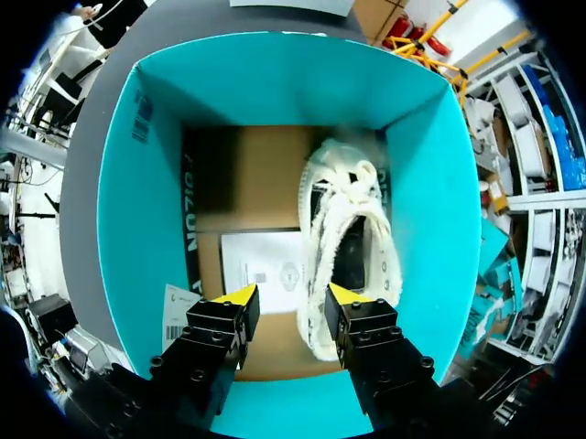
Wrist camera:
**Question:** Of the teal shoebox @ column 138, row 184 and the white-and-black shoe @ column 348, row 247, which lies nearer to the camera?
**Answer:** teal shoebox

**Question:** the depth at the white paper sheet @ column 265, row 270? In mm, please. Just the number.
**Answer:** 238

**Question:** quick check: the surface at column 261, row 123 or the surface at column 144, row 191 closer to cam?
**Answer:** surface at column 144, row 191

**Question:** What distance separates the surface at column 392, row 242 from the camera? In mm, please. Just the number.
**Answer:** 160

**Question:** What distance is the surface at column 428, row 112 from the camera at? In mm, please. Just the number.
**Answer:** 150

